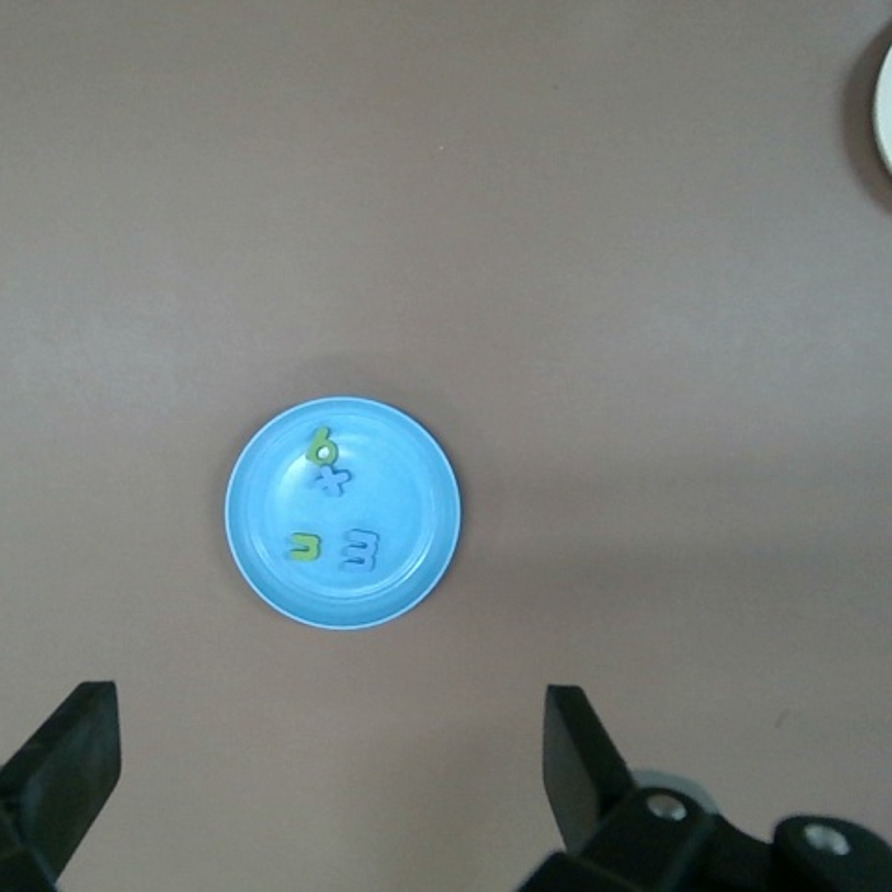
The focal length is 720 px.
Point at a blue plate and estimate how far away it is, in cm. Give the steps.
Position in the image: (343, 505)
Edges: (226, 513), (459, 513)
Size in pixels = 459 − 226 = 233 px
Physical size ≈ 19.9 cm
Distance from the camera = focal length × physical size / size in pixels = 720 × 19.9 / 233 = 61.5 cm
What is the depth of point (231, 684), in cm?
64.7
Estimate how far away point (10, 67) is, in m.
0.60
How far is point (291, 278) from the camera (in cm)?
62.3
